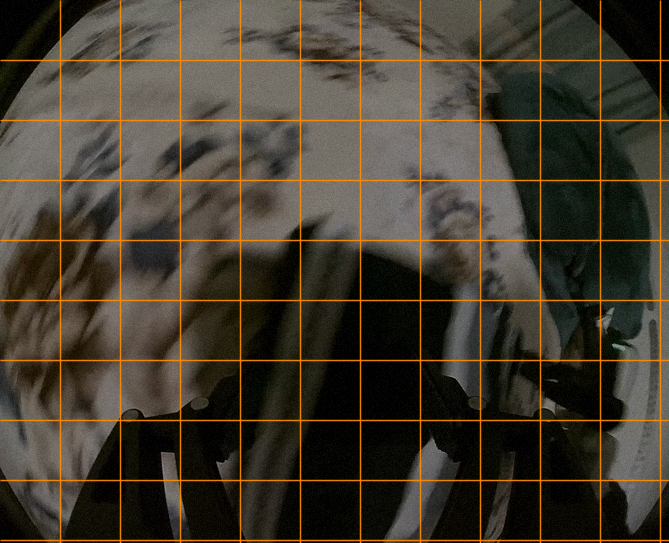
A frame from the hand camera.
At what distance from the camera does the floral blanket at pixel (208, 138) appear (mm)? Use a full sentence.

The distance between the lens and the floral blanket at pixel (208, 138) is 171 mm.

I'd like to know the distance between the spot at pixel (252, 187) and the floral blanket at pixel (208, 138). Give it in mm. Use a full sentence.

The direct distance between the spot at pixel (252, 187) and the floral blanket at pixel (208, 138) works out to 62 mm.

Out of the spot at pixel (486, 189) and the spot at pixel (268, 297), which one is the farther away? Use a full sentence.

Comparing the spot at pixel (486, 189) with the spot at pixel (268, 297), the object at greater depth is the spot at pixel (486, 189).

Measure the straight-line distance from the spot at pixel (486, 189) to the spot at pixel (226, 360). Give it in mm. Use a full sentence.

Taking depth into account, the spot at pixel (486, 189) and the spot at pixel (226, 360) are 432 mm apart.

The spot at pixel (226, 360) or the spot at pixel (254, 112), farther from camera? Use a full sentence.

From the camera's viewpoint, the farther of the spot at pixel (226, 360) and the spot at pixel (254, 112) is the spot at pixel (254, 112).

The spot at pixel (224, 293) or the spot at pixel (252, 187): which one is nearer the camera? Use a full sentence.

When the spot at pixel (224, 293) and the spot at pixel (252, 187) are compared by distance to the camera, the closer is the spot at pixel (224, 293).

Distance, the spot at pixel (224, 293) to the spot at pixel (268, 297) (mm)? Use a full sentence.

In the real scene, the spot at pixel (224, 293) and the spot at pixel (268, 297) are separated by 30 mm, point to point.

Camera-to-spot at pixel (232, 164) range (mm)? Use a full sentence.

The distance between the lens and the spot at pixel (232, 164) is 178 mm.

